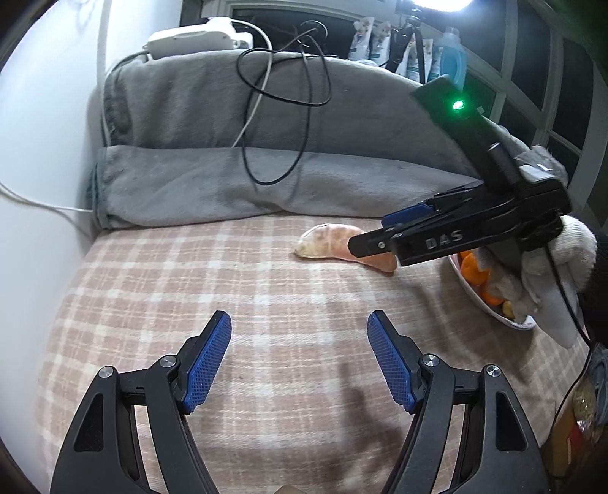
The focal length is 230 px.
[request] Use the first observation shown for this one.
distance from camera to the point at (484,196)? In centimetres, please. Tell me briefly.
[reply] About 10.1cm from the camera.
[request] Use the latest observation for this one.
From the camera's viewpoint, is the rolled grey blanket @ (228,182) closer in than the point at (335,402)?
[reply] No.
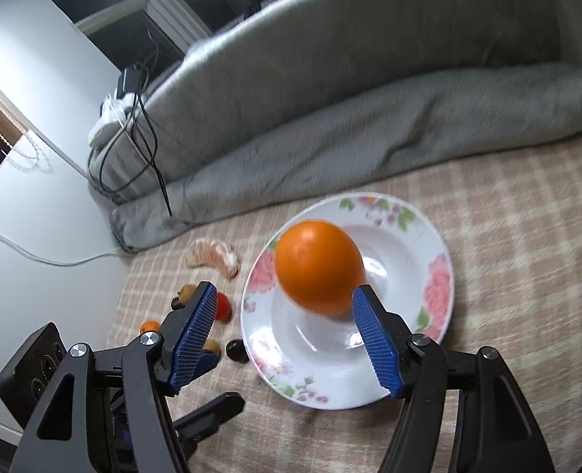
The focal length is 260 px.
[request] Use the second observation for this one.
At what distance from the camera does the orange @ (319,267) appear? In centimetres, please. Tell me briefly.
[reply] Approximately 17.4cm.
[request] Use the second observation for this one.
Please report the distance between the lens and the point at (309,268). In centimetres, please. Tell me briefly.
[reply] Its depth is about 17.6cm.
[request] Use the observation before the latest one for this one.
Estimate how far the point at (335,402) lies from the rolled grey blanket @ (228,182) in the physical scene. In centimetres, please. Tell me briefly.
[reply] About 24.4cm.
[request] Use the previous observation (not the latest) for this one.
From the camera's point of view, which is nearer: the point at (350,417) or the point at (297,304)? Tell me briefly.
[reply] The point at (350,417) is closest.
